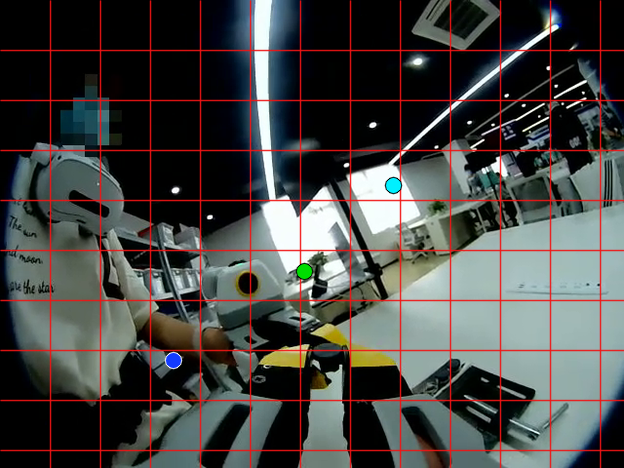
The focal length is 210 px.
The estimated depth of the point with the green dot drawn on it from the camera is 3.77 m.
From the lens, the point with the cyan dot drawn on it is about 5.45 m away.
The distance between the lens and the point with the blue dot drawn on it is 1.12 m.
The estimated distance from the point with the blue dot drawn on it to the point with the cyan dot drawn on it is 6.00 m.
